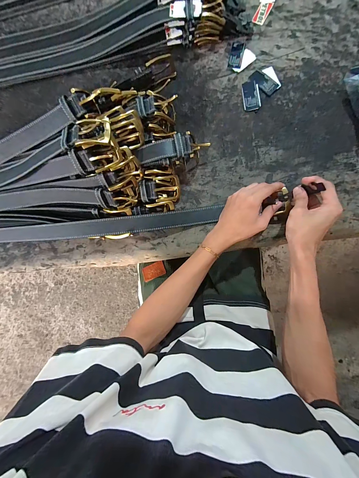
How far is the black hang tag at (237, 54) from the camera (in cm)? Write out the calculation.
Endpoints: (239, 41), (232, 69)
True span ≈ 5.9 cm
Span in the image = √((239 − 232)² + (69 − 41)²) = 29 px
Focal length ≈ 210 px
Distance = focal length × true span ÷ span in the image = 210 × 5.9 ÷ 29 = 42.7 cm
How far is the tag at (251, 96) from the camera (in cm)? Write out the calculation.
Endpoints: (249, 80), (253, 111)
True span ≈ 6.4 cm
Span in the image = √((253 − 249)² + (111 − 80)²) = 31 px
Distance = focal length × true span ÷ span in the image = 210 × 6.4 ÷ 31 = 43.4 cm
